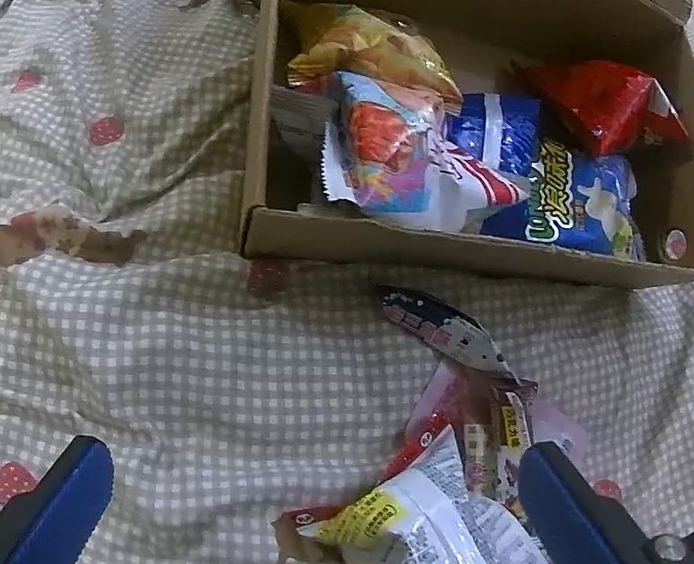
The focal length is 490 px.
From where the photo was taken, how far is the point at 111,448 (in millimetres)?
182

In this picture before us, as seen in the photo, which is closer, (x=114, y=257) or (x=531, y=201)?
(x=114, y=257)

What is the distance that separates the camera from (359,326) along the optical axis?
0.769 feet

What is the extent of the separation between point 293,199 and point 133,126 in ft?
0.349

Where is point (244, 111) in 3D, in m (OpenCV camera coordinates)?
(-0.058, -0.099, 0.264)

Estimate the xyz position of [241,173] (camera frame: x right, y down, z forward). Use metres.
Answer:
(-0.058, -0.060, 0.260)

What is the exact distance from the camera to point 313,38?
237 mm

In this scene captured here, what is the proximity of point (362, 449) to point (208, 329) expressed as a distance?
89 millimetres

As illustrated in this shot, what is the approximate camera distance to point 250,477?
19.3 centimetres

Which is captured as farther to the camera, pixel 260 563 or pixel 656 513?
pixel 656 513

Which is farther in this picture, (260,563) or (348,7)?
(348,7)

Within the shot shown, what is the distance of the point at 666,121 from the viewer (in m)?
0.255

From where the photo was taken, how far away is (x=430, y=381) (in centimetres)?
23.3

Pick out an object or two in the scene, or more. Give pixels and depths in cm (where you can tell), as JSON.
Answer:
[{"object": "dark packet", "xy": [437, 329], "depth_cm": 23.2}, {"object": "white-and-red bag", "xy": [437, 557], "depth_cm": 15.5}, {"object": "cardboard box", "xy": [485, 254]}, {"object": "checked quilt", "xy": [123, 305], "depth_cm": 19.4}]

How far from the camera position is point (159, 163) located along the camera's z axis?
246 mm

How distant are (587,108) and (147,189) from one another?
0.858 ft

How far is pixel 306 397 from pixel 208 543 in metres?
0.079

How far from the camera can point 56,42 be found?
0.269 meters
